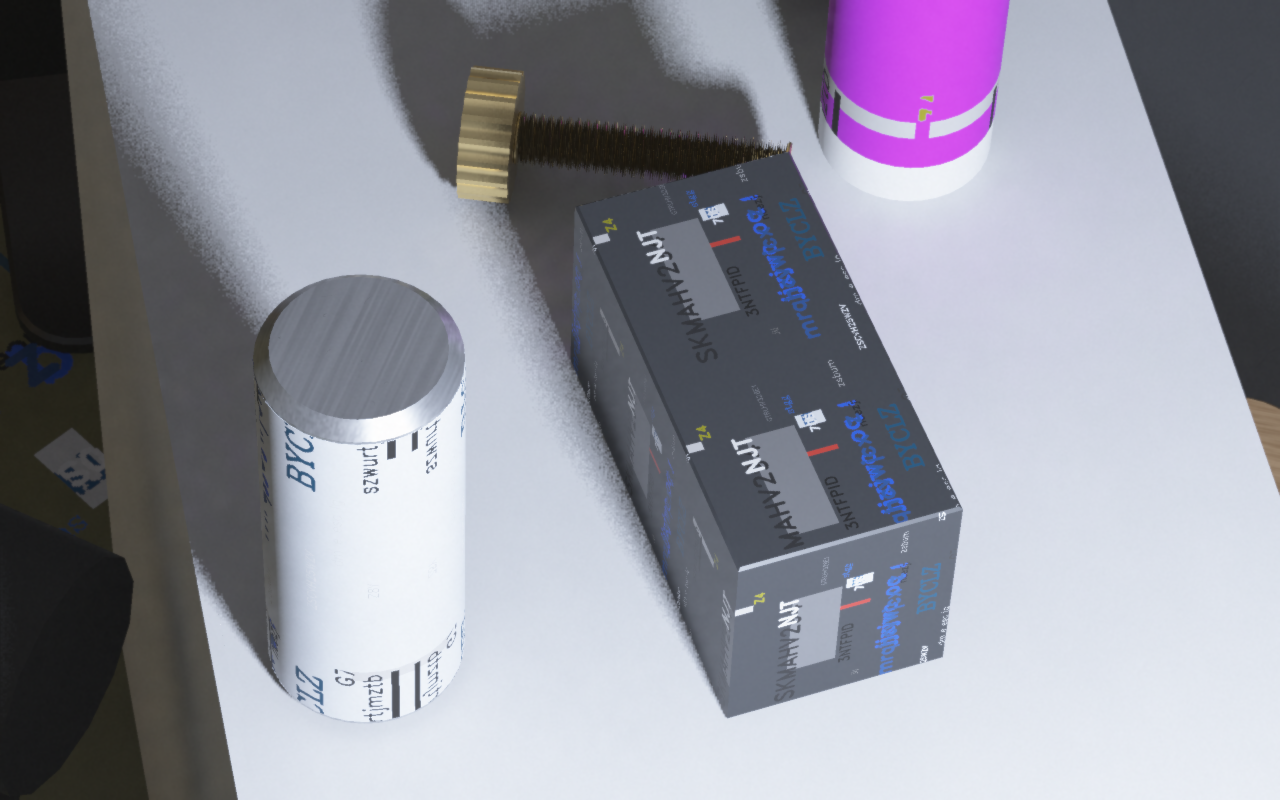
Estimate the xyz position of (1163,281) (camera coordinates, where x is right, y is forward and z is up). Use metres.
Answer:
(0.150, 1.449, 0.034)

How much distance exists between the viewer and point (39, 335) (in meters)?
2.058

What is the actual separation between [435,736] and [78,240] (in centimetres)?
77.5

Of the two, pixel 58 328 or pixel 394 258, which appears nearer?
pixel 394 258

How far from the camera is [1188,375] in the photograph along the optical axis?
4.688ft

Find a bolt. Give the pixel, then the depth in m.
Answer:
(533, 140), 1.443 m

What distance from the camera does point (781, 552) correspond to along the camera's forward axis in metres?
1.302

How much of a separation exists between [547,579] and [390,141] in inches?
6.39

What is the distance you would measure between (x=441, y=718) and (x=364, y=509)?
0.104 m

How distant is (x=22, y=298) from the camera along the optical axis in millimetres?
2067

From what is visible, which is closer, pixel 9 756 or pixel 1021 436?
pixel 1021 436

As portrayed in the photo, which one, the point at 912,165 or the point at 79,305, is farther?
the point at 79,305

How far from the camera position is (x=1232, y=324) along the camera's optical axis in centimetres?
323.1

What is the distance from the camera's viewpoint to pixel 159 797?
1.836 m

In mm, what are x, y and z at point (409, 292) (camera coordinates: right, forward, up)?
(-58, 1268, 27)

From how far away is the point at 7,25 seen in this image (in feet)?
6.614

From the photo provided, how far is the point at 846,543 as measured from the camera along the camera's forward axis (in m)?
1.306

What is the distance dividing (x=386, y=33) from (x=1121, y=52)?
0.219m

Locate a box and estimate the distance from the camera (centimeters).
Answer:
(762, 434), 132.5 centimeters
